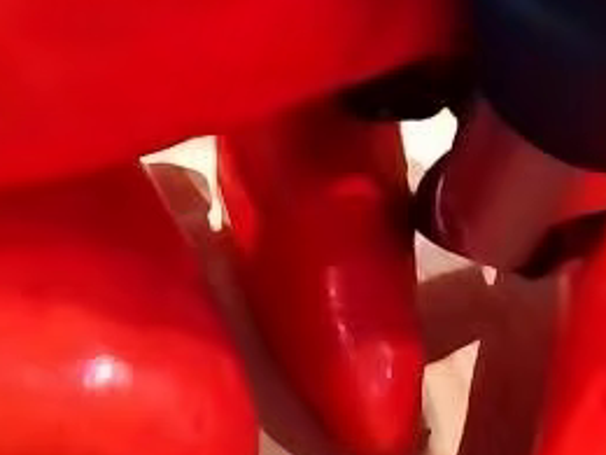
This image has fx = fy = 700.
Input: Which one is less deep in the scene, the spot at pixel column 52, row 383 or the spot at pixel column 327, row 159? Answer in JSON.
Output: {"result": "spot at pixel column 52, row 383"}
Input: Which one is less deep in the scene, the spot at pixel column 157, row 276 or the spot at pixel column 220, row 19? Answer in JSON.
Output: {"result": "spot at pixel column 220, row 19"}
Input: Distance of the spot at pixel column 26, row 24 from the lens, in m? Answer in JSON.
Output: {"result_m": 0.07}
Input: If I'm looking through this camera, how far away is the spot at pixel column 29, row 10, in m? Answer in JSON.
Output: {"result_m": 0.07}
Input: Tell me the distance between the camera and the spot at pixel column 182, row 38. In m, please. Answer in JSON.
Output: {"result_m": 0.08}
Input: How far is the spot at pixel column 157, row 276 away from the spot at pixel column 52, row 383, in m? Answer in JSON.
Output: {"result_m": 0.02}
Input: how far away is the spot at pixel column 327, row 159 from the spot at pixel column 26, row 24
In m, please. Answer in JSON.
Output: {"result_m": 0.07}
